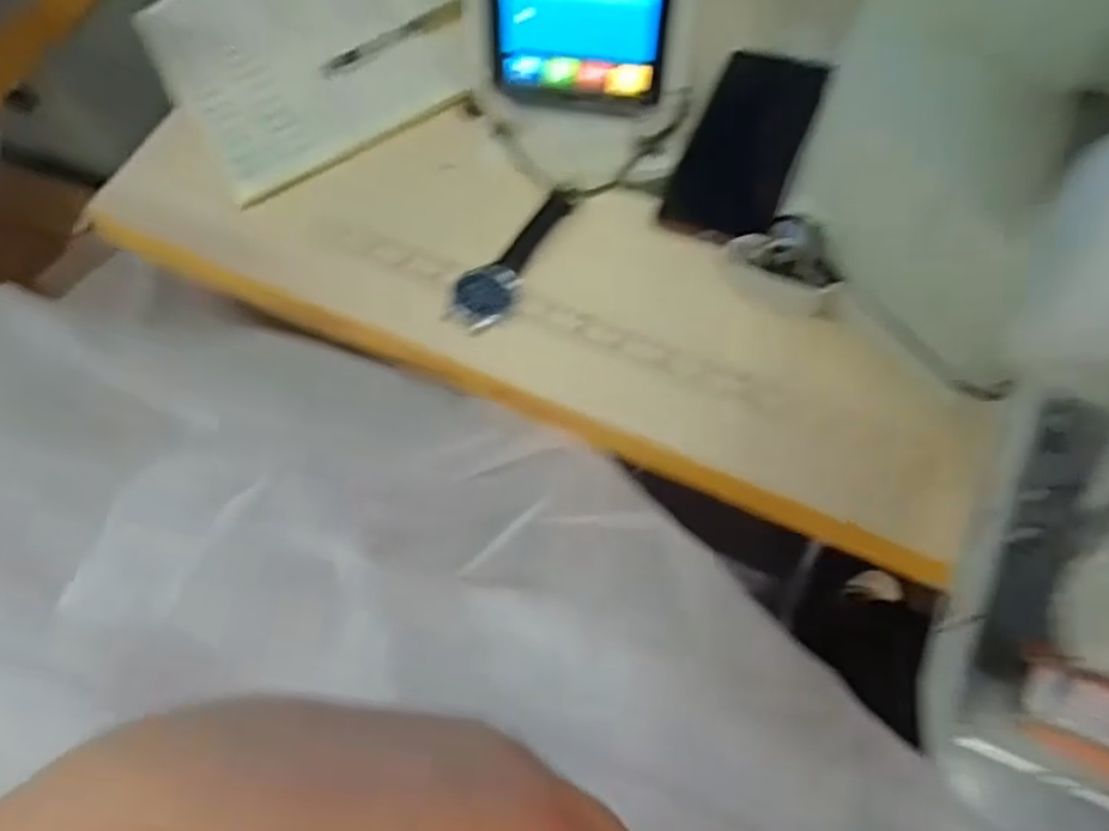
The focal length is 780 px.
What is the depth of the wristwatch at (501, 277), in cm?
49.1
